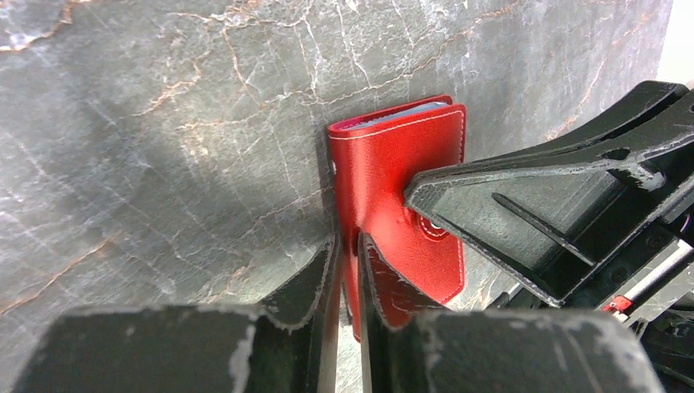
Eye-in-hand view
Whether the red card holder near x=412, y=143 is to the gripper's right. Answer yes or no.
Yes.
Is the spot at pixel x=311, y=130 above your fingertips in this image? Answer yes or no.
Yes.
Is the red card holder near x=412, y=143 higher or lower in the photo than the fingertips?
Higher.
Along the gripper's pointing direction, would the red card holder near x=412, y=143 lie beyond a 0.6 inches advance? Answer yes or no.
Yes.
